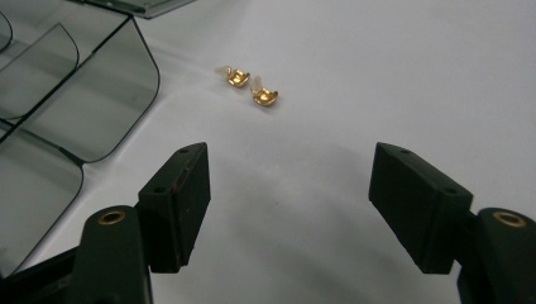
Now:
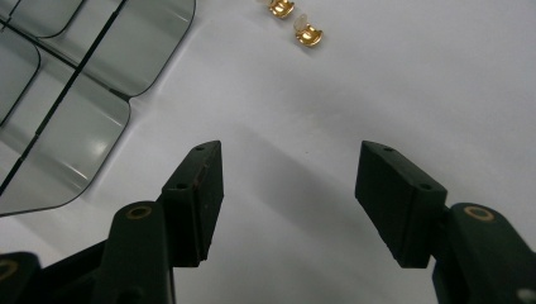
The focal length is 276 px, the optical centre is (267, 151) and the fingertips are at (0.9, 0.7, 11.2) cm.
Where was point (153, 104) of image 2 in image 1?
[110, 172]
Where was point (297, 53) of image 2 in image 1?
[256, 113]
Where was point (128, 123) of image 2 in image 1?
[79, 193]
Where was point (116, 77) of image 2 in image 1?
[70, 146]
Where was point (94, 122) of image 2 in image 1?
[37, 194]
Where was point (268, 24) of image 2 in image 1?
[228, 93]
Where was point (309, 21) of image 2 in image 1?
[264, 86]
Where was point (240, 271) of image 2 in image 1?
out of view
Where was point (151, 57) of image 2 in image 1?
[112, 128]
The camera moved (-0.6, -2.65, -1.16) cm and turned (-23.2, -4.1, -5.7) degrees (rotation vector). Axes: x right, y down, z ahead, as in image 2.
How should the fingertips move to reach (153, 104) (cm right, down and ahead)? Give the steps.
Match in image 1: (110, 172)
Lens distortion: small
With the camera's turn undone = (110, 172) rotated by (23.2, 4.1, 5.7) degrees = (131, 43)
Disparity in y = 43 − 104 = -61 px
Pixels from centre = 43 − 151 = -108 px
Depth = (focal length × move down − pixels from centre × move ahead) / disparity = (276 × (-2.65) − (-108) × (-1.16)) / (-61) = (-731.4 − 125.28) / (-61) = -856.68 / (-61) = 14.0 cm
Right of the camera = (x − centre x) × depth / focal length = (153 − 267) × 14.0 / 276 = -5.8 cm
Down from the camera = (y − centre y) × depth / focal length = (104 − 151) × 14.0 / 276 = -2.4 cm
Offset = (right, down, depth) − fingertips = (-5.8, -2.4, 14.0) − (0.9, 0.7, 11.2) = (-6.7, -3.1, 2.8) cm
If I closed now, would that point be between the fingertips? no
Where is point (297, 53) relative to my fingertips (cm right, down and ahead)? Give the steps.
Match in image 1: (256, 113)
Lens distortion: small
With the camera's turn undone = (256, 113) rotated by (23.2, 4.1, 5.7) degrees = (287, -15)
Disparity in y = -15 − 53 = -68 px
Pixels from centre = -15 − 151 = -166 px
Depth = (focal length × move down − pixels from centre × move ahead) / disparity = (276 × (-2.65) − (-166) × (-1.16)) / (-68) = (-731.4 − 192.56) / (-68) = -923.96 / (-68) = 13.6 cm
Right of the camera = (x − centre x) × depth / focal length = (297 − 267) × 13.6 / 276 = 1.5 cm
Down from the camera = (y − centre y) × depth / focal length = (53 − 151) × 13.6 / 276 = -4.8 cm
Offset = (right, down, depth) − fingertips = (1.5, -4.8, 13.6) − (0.9, 0.7, 11.2) = (0.6, -5.5, 2.4) cm
If I closed now, would that point be between the fingertips? no
